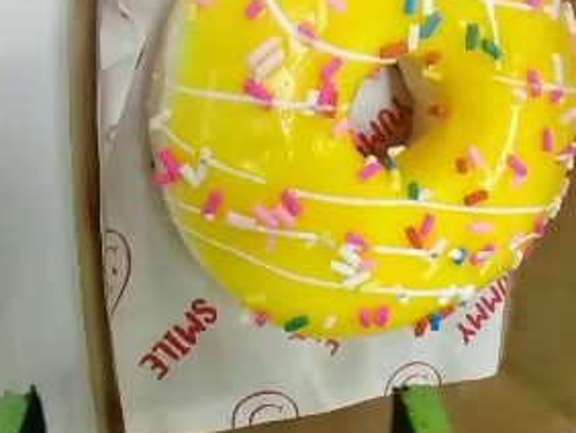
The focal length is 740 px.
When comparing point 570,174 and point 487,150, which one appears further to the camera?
point 570,174

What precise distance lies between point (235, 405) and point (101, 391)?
0.131ft

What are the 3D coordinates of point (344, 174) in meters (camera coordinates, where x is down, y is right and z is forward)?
(-0.007, 0.010, 0.128)

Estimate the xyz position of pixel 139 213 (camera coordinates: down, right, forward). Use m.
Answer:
(-0.001, -0.030, 0.148)

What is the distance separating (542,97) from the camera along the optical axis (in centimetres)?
13.7

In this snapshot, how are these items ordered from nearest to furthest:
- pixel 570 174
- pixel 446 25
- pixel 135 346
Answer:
1. pixel 446 25
2. pixel 135 346
3. pixel 570 174

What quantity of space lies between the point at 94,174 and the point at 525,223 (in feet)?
0.283

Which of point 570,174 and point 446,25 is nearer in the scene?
point 446,25

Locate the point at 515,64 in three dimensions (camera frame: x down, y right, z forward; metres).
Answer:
(-0.028, 0.043, 0.133)

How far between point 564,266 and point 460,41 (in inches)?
3.27

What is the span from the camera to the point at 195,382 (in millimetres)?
167

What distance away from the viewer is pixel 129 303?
15.4 centimetres

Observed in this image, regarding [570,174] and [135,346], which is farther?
[570,174]

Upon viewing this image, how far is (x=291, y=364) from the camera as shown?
177mm

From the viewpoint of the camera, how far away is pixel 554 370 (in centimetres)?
19.2

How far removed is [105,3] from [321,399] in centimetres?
11.1

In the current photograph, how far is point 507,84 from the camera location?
134mm

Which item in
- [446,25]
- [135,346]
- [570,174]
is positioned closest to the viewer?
[446,25]

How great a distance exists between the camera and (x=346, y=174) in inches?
5.04

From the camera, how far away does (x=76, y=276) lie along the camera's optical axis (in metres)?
0.151

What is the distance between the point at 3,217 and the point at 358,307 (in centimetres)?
7.2

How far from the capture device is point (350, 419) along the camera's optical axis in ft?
0.602

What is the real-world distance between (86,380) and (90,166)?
5.3 centimetres
